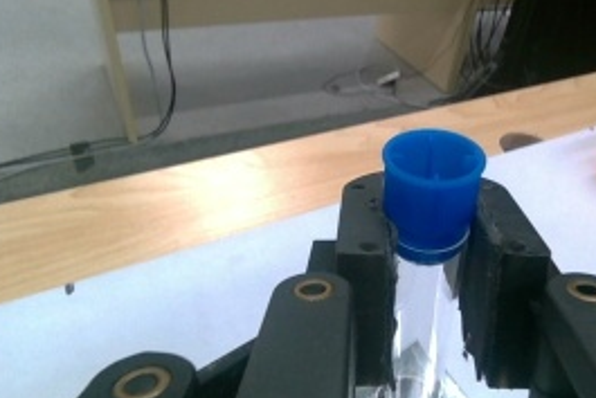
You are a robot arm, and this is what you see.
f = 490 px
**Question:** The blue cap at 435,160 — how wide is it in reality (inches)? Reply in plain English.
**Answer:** In reality, the blue cap at 435,160 is 0.7 inches wide.

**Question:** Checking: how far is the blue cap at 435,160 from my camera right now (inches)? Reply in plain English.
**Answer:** In camera coordinates, the blue cap at 435,160 has a depth of 3.9 inches.

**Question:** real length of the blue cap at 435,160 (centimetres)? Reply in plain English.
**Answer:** At its longest, the blue cap at 435,160 measures roughly 2.6 centimetres.

